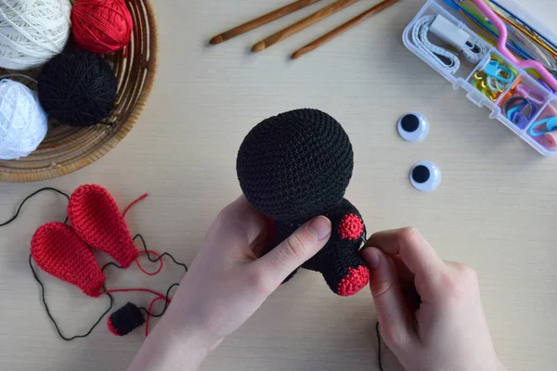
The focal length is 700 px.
> distance camera the black crochet doll at (305, 189)
[cm] Digits only.
43.9
> distance camera the red crochet leaf shape at (101, 223)
[cm] Digits only.
58.2
> distance camera point (106, 121)
[cm] Digits only.
58.6
> distance camera point (412, 196)
[cm] Digits only.
57.4
